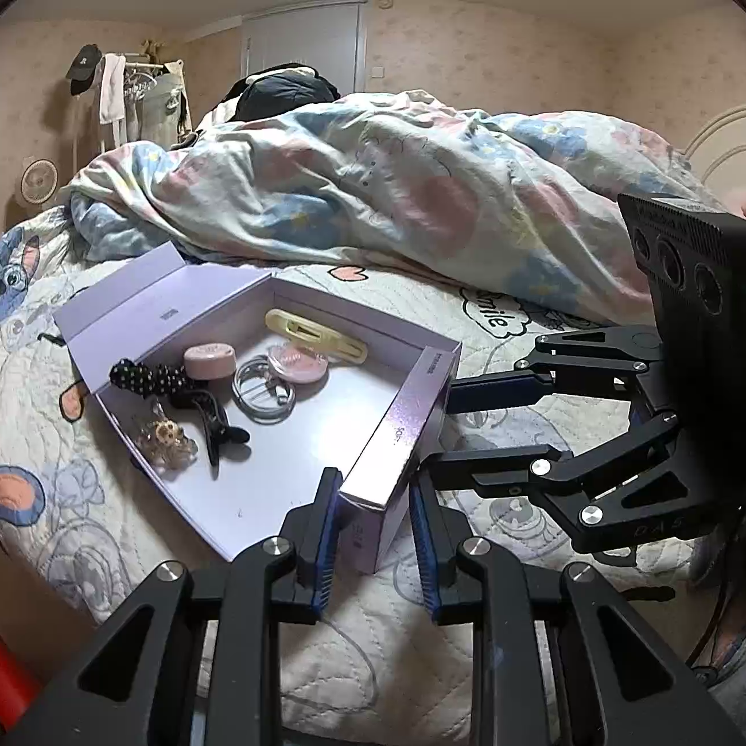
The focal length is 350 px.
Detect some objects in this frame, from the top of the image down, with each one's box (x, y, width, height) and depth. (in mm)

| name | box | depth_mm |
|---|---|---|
| floral blanket | [68, 91, 655, 232] | 405 |
| lavender open box | [56, 244, 404, 328] | 283 |
| yellow hair clip | [265, 309, 103, 55] | 327 |
| pink compact | [184, 343, 53, 37] | 282 |
| pink compact | [267, 343, 61, 41] | 307 |
| black polka dot scrunchie | [110, 359, 87, 39] | 226 |
| black hair clip | [169, 388, 81, 79] | 252 |

